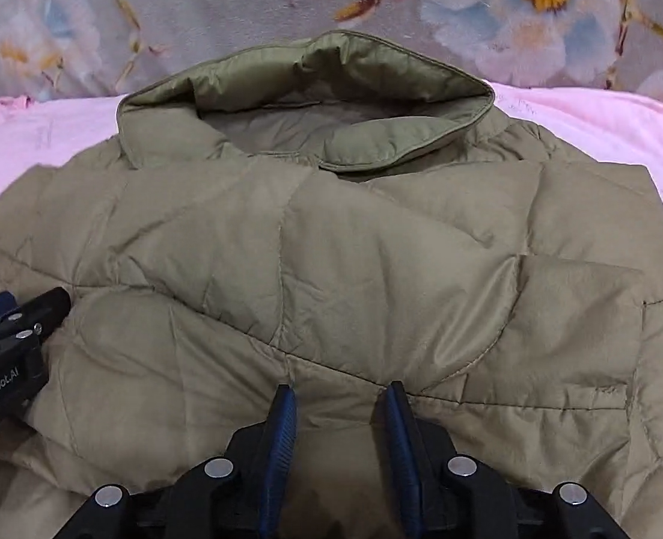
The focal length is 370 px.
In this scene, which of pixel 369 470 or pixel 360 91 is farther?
pixel 360 91

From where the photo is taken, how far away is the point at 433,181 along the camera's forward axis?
6.74 inches

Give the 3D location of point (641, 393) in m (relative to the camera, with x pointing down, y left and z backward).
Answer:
(0.040, -0.108, -0.091)

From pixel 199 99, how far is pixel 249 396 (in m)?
0.237

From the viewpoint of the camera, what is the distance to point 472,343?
115 mm

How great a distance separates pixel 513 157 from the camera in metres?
0.204

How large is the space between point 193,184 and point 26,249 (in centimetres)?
13.4

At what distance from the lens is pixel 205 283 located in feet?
0.427

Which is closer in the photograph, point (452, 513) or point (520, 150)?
point (452, 513)

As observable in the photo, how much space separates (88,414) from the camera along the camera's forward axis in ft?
0.352

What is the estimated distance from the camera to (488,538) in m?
0.048

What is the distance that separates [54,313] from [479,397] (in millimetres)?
182

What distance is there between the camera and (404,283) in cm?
12.2

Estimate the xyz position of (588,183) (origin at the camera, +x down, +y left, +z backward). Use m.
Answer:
(-0.050, -0.137, -0.162)

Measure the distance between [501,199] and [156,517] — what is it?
0.180m

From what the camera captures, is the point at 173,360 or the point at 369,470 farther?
the point at 173,360

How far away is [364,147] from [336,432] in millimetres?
160

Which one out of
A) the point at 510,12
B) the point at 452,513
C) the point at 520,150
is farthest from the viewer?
the point at 510,12

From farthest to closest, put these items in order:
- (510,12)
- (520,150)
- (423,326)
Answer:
(510,12) → (520,150) → (423,326)

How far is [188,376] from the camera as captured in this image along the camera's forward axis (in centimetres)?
11.8

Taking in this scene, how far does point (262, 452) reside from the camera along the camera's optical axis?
0.079m

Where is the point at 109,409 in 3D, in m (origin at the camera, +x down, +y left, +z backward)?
(0.047, 0.080, -0.109)

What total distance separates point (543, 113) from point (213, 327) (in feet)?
1.170
